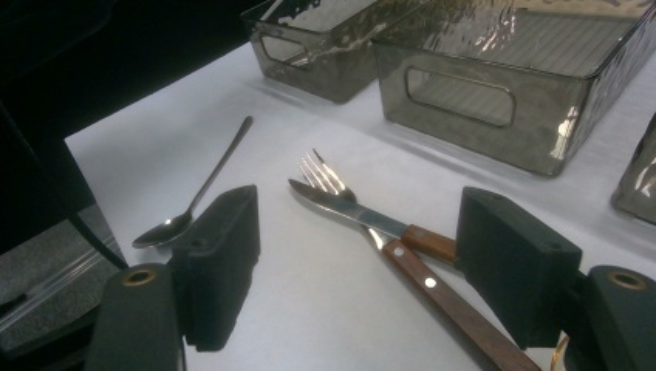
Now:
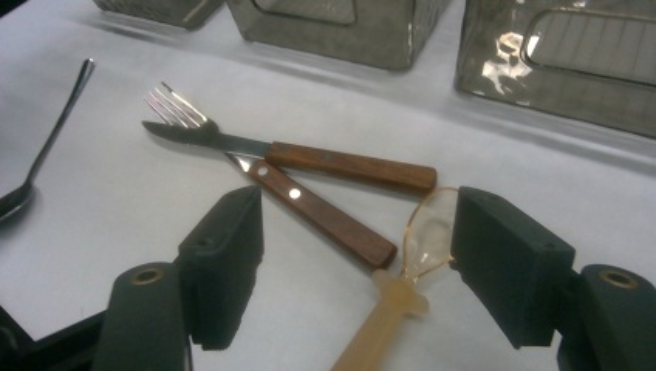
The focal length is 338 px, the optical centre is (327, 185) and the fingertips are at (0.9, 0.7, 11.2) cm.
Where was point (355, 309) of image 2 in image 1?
out of view
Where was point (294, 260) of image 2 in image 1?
[421, 351]
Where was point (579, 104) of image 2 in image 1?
out of view
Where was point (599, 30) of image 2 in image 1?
out of view
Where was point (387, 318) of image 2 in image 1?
out of view
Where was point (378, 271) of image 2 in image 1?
out of view
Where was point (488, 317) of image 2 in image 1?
out of view
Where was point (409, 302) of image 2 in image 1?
out of view
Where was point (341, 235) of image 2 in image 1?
[479, 340]
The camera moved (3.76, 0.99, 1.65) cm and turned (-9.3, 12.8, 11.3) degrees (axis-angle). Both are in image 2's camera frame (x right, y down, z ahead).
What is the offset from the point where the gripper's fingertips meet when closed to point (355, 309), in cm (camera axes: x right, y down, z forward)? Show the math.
Match in image 1: out of view, so can't triangulate
Estimated depth ~ 15.5 cm
Right of the camera = (x - centre x) * depth / focal length = (355 - 327) * 15.5 / 338 = 1.3 cm
Down from the camera = (y - centre y) * depth / focal length = (309 - 185) * 15.5 / 338 = 5.7 cm
Offset = (right, down, depth) - fingertips = (1.3, 5.7, 15.5) - (0.9, 0.7, 11.2) = (0.4, 5.0, 4.3) cm
Would the fingertips close on that exact spot? no
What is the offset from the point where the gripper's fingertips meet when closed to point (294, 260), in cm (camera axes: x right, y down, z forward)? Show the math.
Match in image 1: (421, 351)
Lens distortion: small
Corrected for the turn = (421, 351) rotated by (9.3, -12.8, -11.3) degrees = (363, 270)
Shift in x = 363 - 294 = 69 px
Pixels from centre = 363 - 327 = 36 px
Depth = (focal length * move right - pixels from centre * move ahead) / shift = (338 * 3.76 - 36 * 1.65) / 69 = (1270.88 - 59.4) / 69 = 1211.48 / 69 = 17.6 cm
Right of the camera = (x - centre x) * depth / focal length = (294 - 327) * 17.6 / 338 = -1.7 cm
Down from the camera = (y - centre y) * depth / focal length = (260 - 185) * 17.6 / 338 = 3.9 cm
Offset = (right, down, depth) - fingertips = (-1.7, 3.9, 17.6) - (0.9, 0.7, 11.2) = (-2.6, 3.2, 6.4) cm
Would the fingertips close on that exact spot? no
